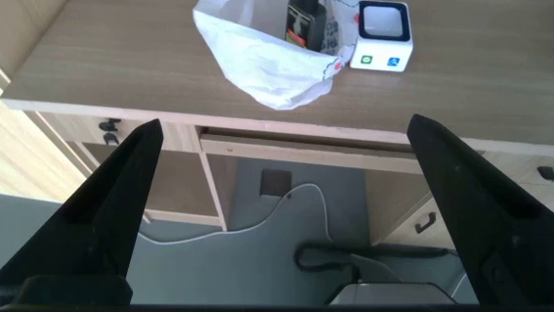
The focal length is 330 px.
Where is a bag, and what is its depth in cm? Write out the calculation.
Pixel: (283, 72)
Endpoints: (201, 34), (357, 34)
Span in the image = 357 − 201 = 156 px
True span ≈ 24.2 cm
Depth = focal length × true span ÷ span in the image = 330 × 24.2 ÷ 156 = 51.2 cm
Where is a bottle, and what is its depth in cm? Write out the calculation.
Pixel: (307, 12)
Endpoints: (288, 11), (325, 15)
Span in the image = √((325 − 288)² + (15 − 11)²) = 37 px
True span ≈ 6.0 cm
Depth = focal length × true span ÷ span in the image = 330 × 6.0 ÷ 37 = 53.5 cm
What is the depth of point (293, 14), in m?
0.520
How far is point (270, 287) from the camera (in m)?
1.018
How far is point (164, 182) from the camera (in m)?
1.093
